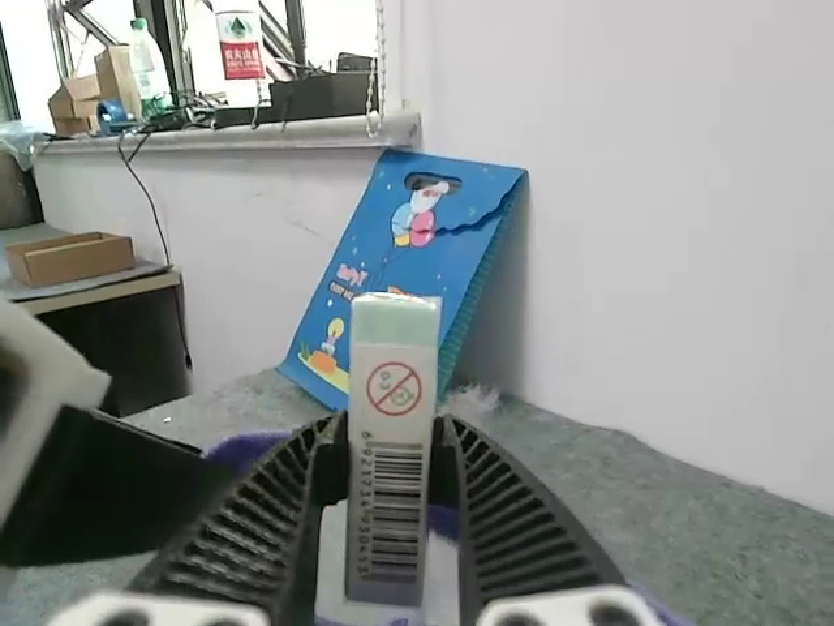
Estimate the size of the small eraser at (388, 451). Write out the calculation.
Real size ≈ 6.0 cm
Edge pixels: (380, 601), (397, 295)
Apparent size = √((397 − 380)² + (601 − 295)²) = 306 px
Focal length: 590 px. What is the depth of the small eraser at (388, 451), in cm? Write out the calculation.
Distance from the camera = focal length × real size / apparent size = 590 × 6.0 / 306 = 11.6 cm
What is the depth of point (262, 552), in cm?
8.4
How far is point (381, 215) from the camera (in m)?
0.590
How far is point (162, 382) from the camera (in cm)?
129.5
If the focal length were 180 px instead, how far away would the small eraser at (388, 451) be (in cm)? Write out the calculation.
Distance from the camera = focal length × real size / apparent size = 180 × 6.0 / 306 = 3.5 cm
